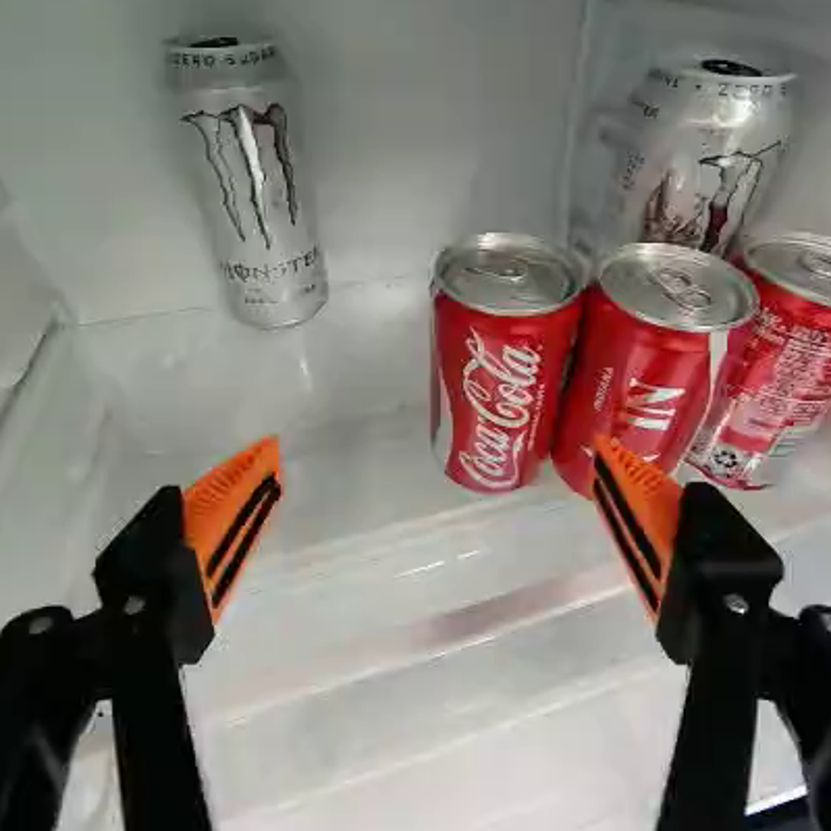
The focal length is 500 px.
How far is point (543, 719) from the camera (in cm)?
31.0
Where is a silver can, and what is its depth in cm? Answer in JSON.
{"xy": [233, 86], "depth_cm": 23.1}
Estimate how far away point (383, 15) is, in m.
0.286
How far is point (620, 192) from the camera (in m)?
0.233
